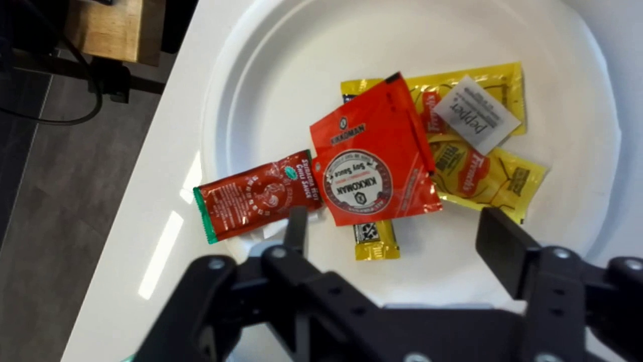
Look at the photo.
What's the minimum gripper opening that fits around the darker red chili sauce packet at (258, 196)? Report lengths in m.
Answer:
0.035 m.
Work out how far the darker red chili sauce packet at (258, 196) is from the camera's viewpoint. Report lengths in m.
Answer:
0.228 m.
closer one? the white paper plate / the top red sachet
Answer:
The top red sachet.
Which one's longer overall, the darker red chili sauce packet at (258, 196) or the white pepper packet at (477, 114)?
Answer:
The darker red chili sauce packet.
